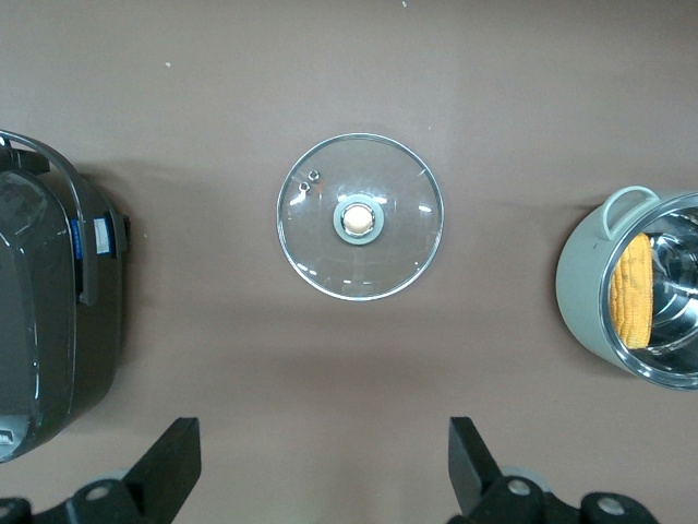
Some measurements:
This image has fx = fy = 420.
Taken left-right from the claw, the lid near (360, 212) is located 2.0 centimeters right.
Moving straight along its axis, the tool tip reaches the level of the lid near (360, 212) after 42.2 centimeters.
